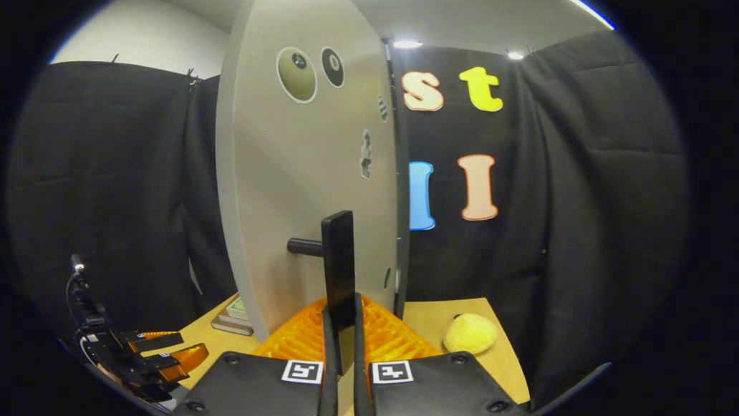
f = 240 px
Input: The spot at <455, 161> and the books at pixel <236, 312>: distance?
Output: They're about 109.9 centimeters apart.
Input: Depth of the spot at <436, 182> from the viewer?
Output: Close to 93.2 centimeters.
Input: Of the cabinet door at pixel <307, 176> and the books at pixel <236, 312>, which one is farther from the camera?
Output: The books.
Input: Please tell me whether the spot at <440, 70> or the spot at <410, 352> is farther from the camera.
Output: It's the spot at <440, 70>.
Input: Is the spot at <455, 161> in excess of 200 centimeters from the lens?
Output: no
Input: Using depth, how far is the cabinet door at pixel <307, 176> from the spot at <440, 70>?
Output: 108.6 centimeters or so.
